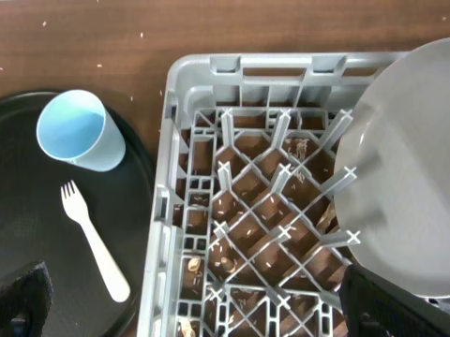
1. Please say distance from gripper finger tip until the white fork located at 74,202. Report lengths in m. Digits only.
0.306
2. Checking: how far is the light blue cup located at 78,135 from my camera right now? Report lengths in m. Digits only.
0.356
3. The light blue cup located at 78,135 — left of the gripper or not?
yes
